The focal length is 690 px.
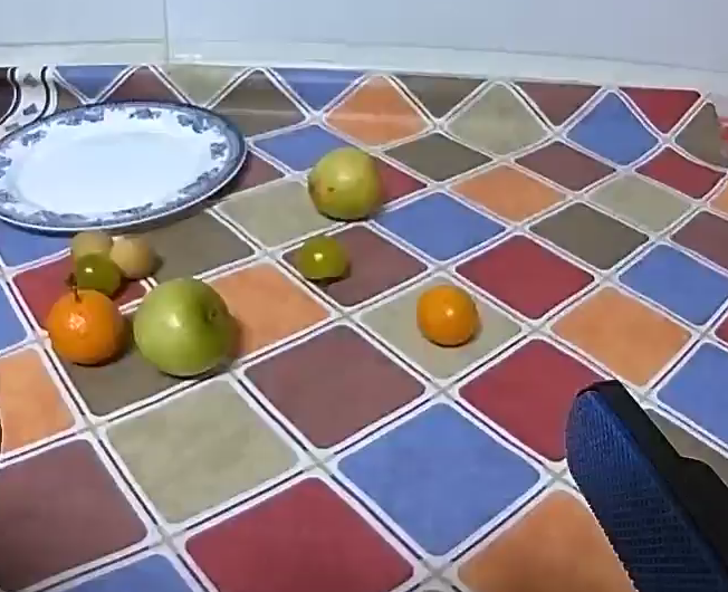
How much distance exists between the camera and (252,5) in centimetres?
58.1

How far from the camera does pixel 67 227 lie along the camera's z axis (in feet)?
1.386

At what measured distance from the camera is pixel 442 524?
0.933 ft

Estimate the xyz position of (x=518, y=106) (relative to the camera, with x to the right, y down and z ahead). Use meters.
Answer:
(0.142, -0.166, 0.594)

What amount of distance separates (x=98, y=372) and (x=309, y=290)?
0.438ft

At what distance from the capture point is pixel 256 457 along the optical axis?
1.014ft

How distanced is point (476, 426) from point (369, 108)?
1.163ft

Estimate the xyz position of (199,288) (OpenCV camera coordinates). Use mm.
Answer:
(-81, -3, 334)

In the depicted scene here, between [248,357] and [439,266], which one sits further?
[439,266]

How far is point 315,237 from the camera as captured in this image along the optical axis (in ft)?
1.358

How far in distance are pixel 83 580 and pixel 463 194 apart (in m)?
0.377

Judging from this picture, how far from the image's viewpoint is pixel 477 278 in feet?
1.402

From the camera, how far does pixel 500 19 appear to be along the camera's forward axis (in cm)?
58.9

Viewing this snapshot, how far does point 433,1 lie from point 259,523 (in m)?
0.481

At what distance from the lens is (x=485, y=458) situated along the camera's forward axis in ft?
1.035

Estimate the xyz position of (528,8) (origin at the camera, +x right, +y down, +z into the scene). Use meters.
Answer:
(0.157, -0.257, 0.582)

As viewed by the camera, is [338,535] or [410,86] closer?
[338,535]

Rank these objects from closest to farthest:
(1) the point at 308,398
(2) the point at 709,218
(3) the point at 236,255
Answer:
(1) the point at 308,398
(3) the point at 236,255
(2) the point at 709,218

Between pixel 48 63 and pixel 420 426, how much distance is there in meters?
0.516

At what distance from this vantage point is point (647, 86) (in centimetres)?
61.2

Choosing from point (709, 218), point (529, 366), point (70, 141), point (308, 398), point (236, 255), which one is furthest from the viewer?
point (70, 141)

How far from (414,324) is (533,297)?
8.0 cm

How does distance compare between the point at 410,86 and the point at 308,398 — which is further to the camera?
the point at 410,86
